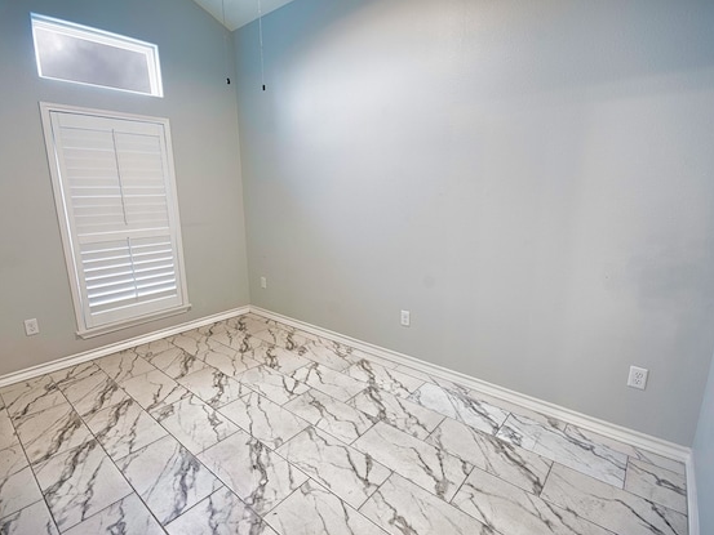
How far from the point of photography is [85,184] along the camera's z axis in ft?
8.67

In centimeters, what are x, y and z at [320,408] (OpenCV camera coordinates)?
(-23, 89, 224)

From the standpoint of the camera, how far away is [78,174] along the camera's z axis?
2598mm

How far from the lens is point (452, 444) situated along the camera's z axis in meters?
1.94

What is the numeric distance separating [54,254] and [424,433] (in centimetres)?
289

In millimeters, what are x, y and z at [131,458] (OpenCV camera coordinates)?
(-1167, 985, 1792)

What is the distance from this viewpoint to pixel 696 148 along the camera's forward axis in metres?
1.63

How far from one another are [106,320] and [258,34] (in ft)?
9.37

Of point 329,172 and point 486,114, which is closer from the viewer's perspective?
point 486,114

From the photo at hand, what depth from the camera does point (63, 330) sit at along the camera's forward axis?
8.85 feet

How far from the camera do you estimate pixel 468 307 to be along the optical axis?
243cm

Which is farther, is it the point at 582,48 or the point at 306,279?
the point at 306,279

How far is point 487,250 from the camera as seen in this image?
2.28 metres

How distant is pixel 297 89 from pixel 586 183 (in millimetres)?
2329

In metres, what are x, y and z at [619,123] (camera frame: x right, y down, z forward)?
(1.29, -0.71, 1.78)

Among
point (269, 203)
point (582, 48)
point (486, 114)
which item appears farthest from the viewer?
point (269, 203)

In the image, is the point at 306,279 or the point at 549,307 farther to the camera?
the point at 306,279

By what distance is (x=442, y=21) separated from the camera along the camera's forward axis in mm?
2214

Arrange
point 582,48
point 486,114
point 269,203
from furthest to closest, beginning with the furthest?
point 269,203 → point 486,114 → point 582,48

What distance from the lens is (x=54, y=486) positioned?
1.61 m

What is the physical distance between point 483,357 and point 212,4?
12.2ft

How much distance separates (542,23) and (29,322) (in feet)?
12.7

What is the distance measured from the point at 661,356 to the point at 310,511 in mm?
1868
